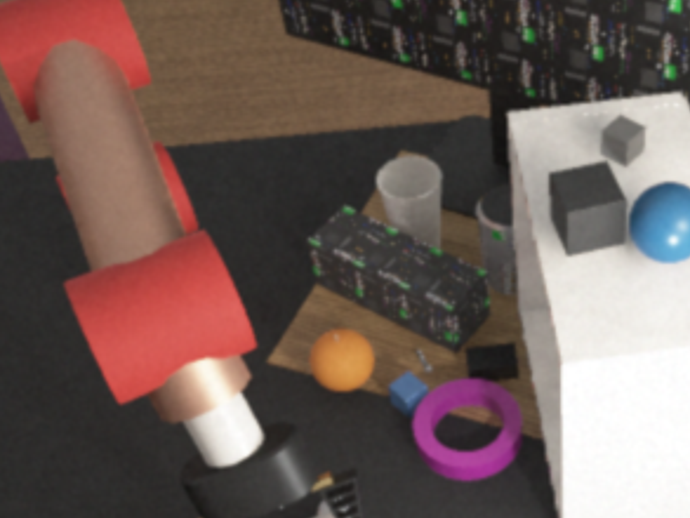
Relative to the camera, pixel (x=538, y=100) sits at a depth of 131.1 centimetres.
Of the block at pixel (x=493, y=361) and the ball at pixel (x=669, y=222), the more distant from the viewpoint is the block.
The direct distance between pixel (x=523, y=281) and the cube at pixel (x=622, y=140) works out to 27.0 centimetres.
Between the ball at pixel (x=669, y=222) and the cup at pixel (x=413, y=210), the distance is 44.8 centimetres.
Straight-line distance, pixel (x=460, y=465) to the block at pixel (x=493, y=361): 13.5 centimetres.
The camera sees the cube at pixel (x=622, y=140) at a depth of 98.9 centimetres.
